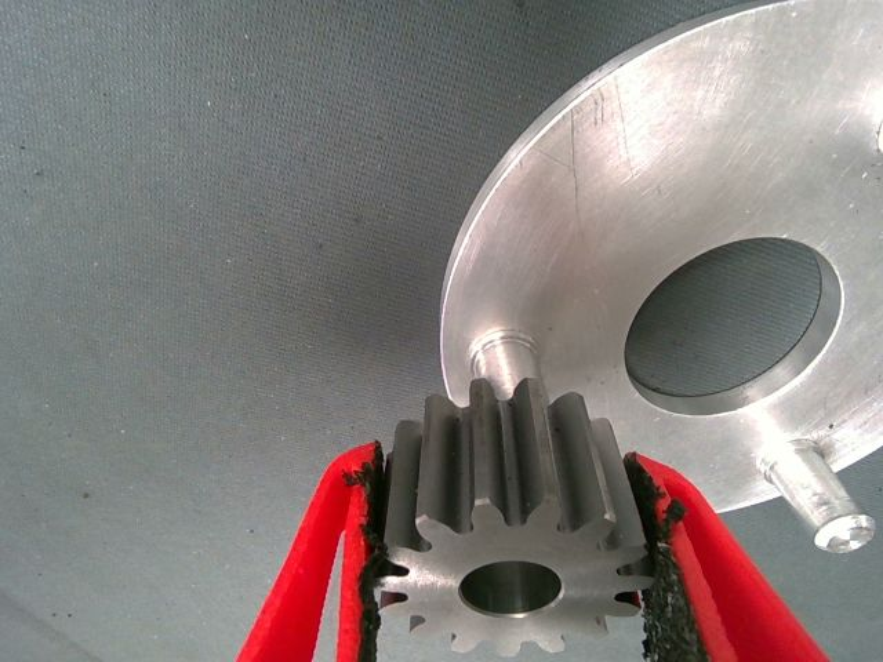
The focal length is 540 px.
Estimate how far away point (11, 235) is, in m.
0.106
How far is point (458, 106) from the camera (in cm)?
9.6
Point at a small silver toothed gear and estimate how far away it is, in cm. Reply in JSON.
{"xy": [513, 537], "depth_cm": 7.4}
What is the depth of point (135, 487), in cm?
14.7
